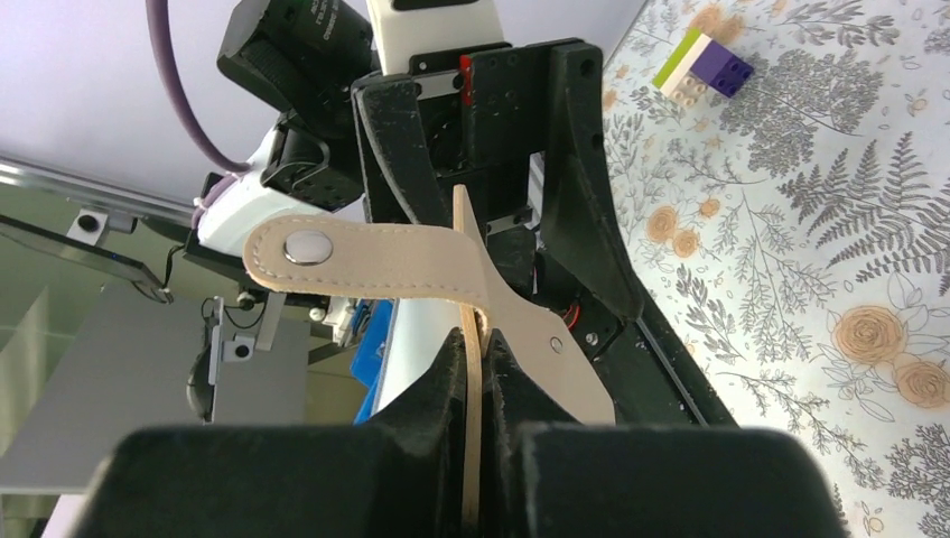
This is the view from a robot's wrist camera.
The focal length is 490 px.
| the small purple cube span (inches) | 2 |
